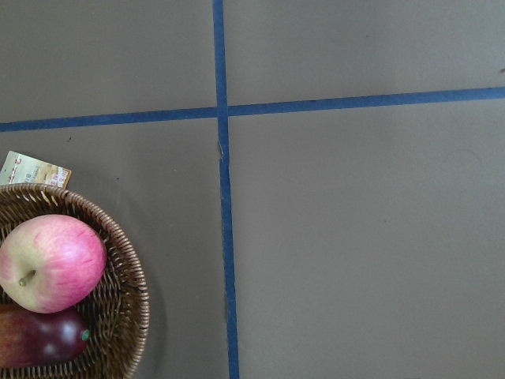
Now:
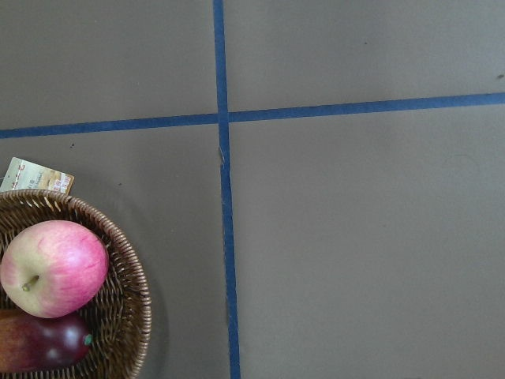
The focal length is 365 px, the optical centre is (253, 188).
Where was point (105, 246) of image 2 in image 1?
[102, 241]
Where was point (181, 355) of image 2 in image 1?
[180, 351]
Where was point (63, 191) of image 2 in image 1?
[60, 185]
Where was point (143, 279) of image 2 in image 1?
[141, 274]
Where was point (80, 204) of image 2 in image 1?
[77, 199]
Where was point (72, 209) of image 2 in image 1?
[70, 203]
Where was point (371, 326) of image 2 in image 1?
[370, 322]
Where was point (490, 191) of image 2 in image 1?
[491, 186]
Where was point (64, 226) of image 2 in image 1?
[61, 220]
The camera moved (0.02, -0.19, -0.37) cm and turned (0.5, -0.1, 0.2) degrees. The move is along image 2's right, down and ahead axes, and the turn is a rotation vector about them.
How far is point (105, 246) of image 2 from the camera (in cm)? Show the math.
Match in image 1: (102, 241)
Lens distortion: small
Corrected for the turn = (102, 241) rotated by (-0.5, 0.1, -0.2) degrees = (103, 245)
Parallax in x = 103 - 105 = -2 px, too small to triangulate
Estimated depth ≈ 33.8 cm
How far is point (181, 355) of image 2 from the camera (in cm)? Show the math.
Match in image 1: (180, 351)
Lens distortion: small
Corrected for the turn = (180, 351) rotated by (-0.5, 0.1, -0.2) degrees = (181, 355)
Parallax in x = 181 - 181 = 0 px, too small to triangulate
Estimated depth ≈ 36.7 cm
